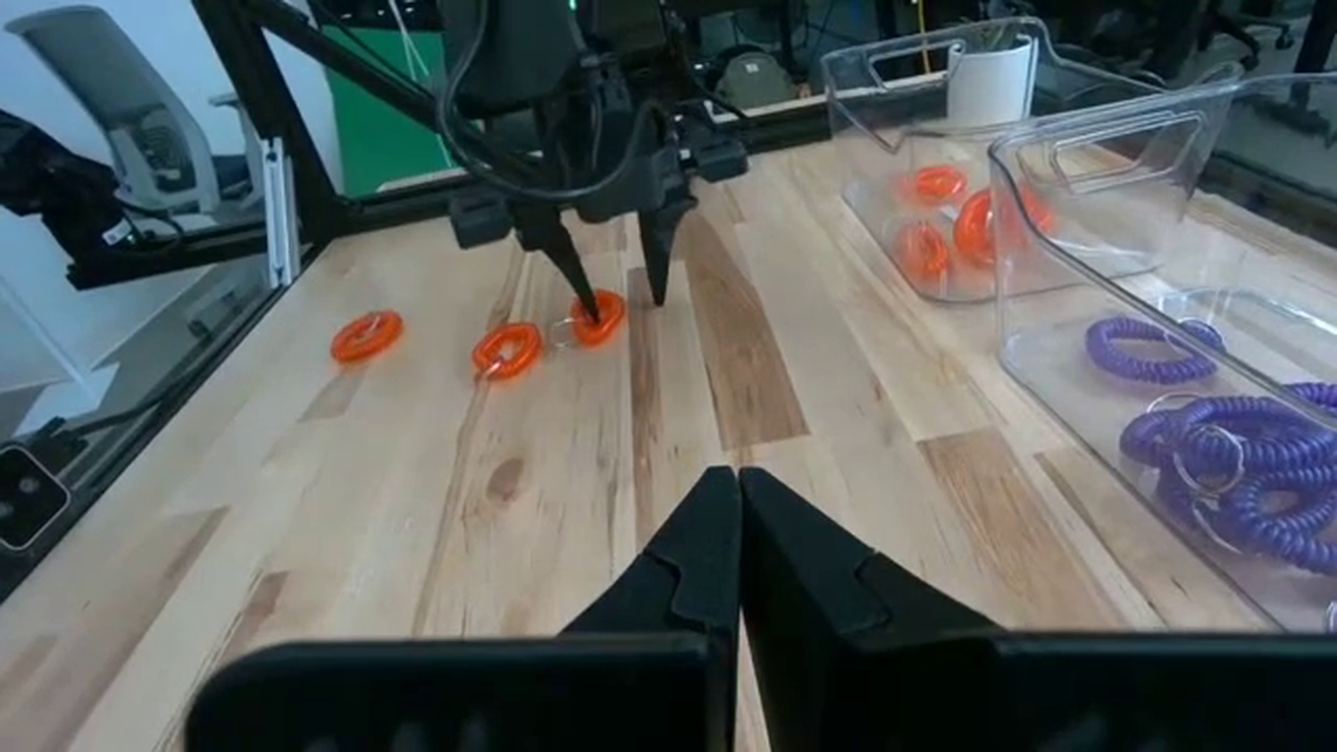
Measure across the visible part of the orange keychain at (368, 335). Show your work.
Physical size ≈ 5.5 cm
Endpoints: (331, 354), (400, 319)
Apparent size = √((400 − 331)² + (354 − 319)²) = 77 px
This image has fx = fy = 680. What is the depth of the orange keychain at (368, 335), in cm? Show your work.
Distance = focal length × physical size ÷ apparent size = 680 × 5.5 ÷ 77 = 48.6 cm
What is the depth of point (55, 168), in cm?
62.8
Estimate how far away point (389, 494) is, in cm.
35.6
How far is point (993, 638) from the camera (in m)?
0.037
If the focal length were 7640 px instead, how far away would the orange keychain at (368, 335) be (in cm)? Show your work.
Distance = focal length × physical size ÷ apparent size = 7640 × 5.5 ÷ 77 = 545.7 cm
